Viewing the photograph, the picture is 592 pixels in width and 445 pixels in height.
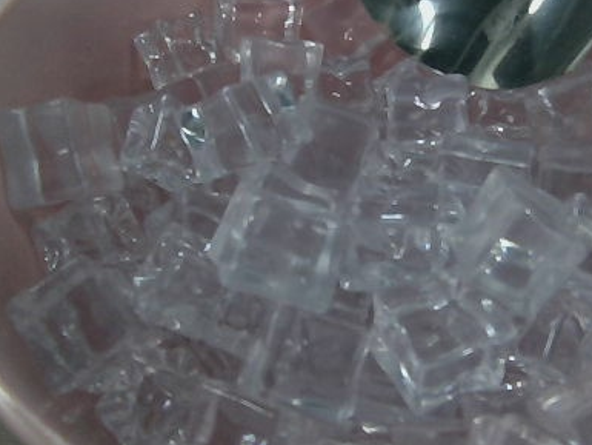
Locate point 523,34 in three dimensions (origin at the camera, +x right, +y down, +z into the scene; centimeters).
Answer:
(5.4, -4.4, 16.4)

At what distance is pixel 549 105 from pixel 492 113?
0.054 feet

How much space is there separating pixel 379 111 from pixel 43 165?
3.59 inches

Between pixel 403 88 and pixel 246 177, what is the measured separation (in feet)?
0.178

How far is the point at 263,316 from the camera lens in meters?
0.167

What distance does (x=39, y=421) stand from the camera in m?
0.112

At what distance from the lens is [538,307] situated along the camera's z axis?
160 mm

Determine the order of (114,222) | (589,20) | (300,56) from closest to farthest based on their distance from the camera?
(589,20), (114,222), (300,56)

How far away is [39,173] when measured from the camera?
178 mm

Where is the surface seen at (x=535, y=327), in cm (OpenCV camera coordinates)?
(5.5, 2.4, 16.1)

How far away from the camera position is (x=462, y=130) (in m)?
0.198

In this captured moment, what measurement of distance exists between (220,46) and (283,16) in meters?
0.025

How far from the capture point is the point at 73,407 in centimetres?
14.3

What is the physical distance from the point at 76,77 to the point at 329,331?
0.100 m

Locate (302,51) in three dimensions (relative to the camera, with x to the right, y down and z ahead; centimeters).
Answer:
(0.2, -5.2, 21.8)

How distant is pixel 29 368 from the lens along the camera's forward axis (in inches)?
5.57

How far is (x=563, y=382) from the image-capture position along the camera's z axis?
0.151 meters

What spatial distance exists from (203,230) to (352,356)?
0.169 ft

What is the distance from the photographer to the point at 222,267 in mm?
169

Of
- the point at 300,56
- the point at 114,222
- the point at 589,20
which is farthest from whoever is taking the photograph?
the point at 300,56

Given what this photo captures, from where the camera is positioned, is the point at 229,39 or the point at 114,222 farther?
the point at 229,39

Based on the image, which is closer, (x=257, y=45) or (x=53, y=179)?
(x=53, y=179)

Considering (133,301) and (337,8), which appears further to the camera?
(337,8)
